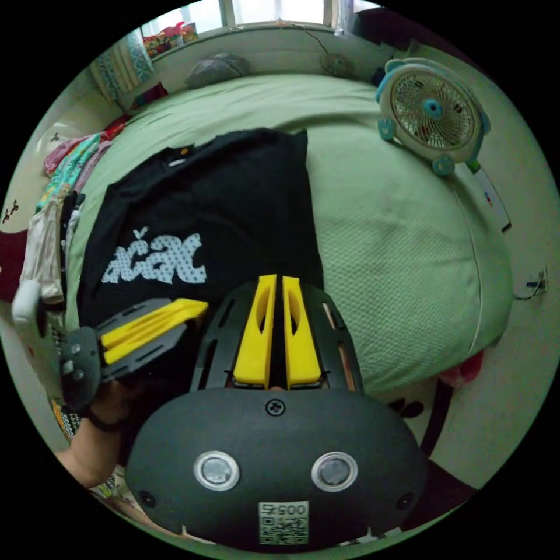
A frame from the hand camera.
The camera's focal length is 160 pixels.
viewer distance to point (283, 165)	22 cm
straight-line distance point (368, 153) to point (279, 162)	19 cm
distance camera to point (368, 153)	24 cm
